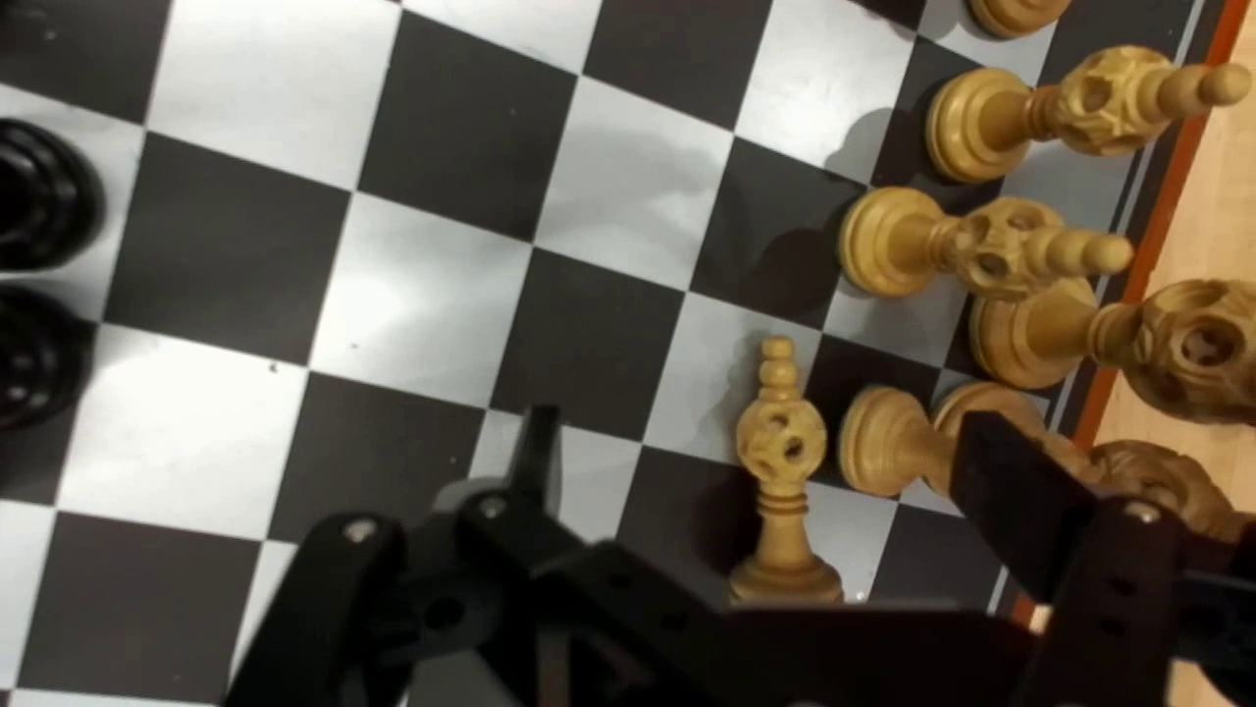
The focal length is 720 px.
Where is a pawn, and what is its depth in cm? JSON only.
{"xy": [1009, 248], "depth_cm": 14.0}
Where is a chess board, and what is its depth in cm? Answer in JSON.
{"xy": [477, 207], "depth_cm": 16.0}
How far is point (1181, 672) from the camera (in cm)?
27.9
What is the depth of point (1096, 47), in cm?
19.7
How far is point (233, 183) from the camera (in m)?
0.15
